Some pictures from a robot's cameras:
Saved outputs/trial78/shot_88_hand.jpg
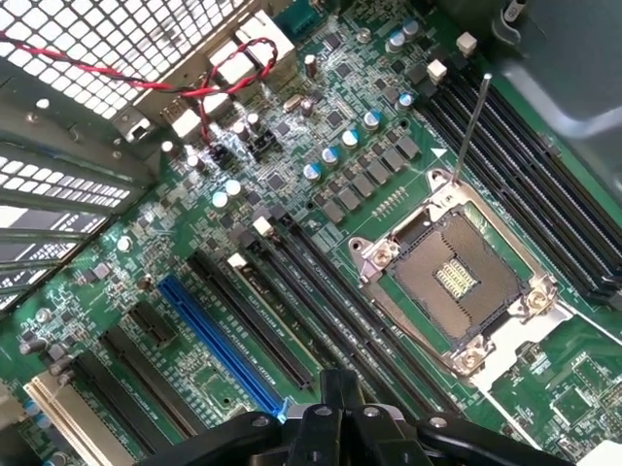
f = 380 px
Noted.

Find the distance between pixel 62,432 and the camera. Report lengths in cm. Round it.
approximately 19 cm
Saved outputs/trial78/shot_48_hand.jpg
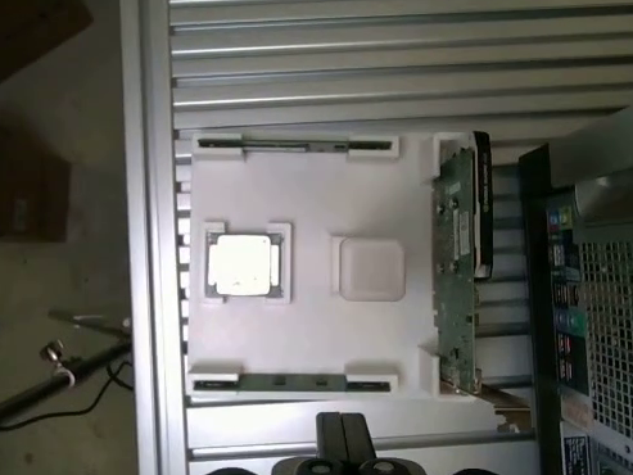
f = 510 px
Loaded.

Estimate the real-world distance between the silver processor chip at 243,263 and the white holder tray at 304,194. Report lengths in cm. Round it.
approximately 7 cm
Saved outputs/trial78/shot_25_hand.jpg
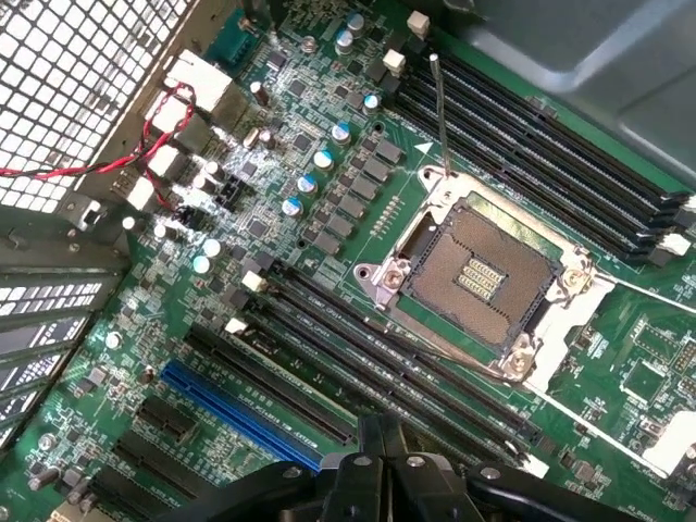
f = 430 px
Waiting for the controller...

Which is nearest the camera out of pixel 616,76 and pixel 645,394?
pixel 616,76
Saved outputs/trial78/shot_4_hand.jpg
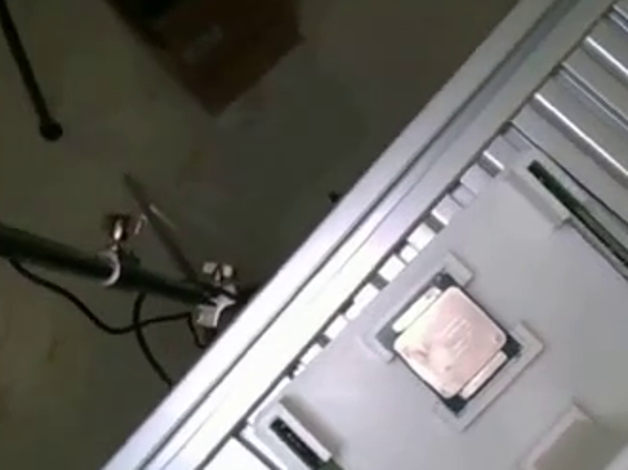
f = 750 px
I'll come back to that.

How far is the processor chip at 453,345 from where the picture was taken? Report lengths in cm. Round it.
approximately 34 cm
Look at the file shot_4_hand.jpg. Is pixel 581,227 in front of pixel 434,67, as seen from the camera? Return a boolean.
true
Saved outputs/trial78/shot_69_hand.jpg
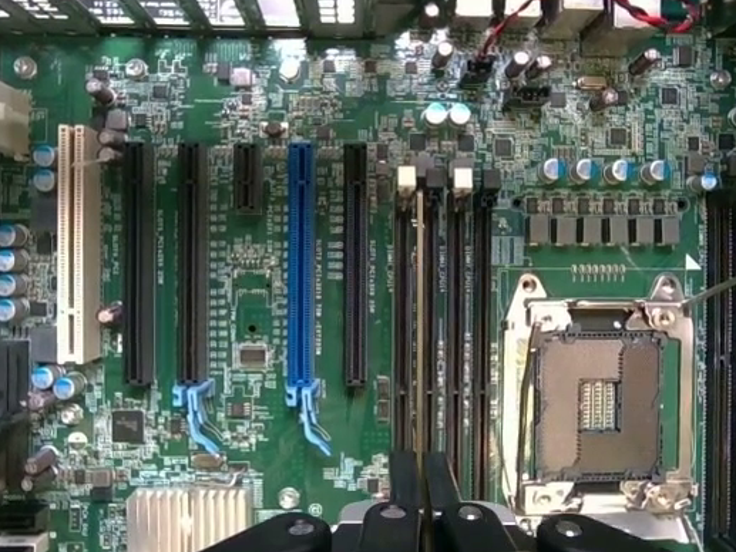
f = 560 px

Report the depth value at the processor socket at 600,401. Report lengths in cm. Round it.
approximately 22 cm
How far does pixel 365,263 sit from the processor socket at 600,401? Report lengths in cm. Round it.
approximately 11 cm
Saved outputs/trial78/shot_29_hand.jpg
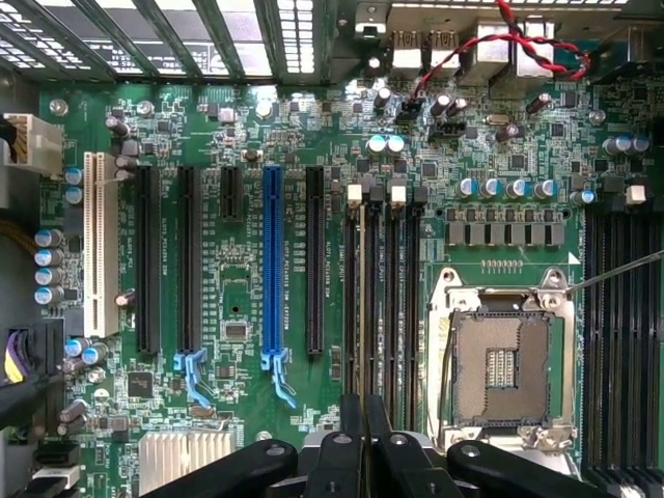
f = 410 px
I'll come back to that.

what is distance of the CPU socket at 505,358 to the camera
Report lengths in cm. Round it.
approximately 21 cm
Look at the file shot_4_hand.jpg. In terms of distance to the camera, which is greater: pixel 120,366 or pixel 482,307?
pixel 120,366
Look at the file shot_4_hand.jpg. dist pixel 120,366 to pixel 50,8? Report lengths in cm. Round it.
approximately 63 cm
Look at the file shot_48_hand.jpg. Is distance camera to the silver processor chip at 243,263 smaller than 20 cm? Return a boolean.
false
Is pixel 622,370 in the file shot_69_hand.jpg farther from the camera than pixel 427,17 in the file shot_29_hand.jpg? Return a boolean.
true
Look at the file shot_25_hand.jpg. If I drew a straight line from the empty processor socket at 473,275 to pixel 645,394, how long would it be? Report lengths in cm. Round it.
approximately 10 cm
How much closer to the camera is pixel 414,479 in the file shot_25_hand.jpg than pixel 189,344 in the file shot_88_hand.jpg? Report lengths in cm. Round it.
11 cm
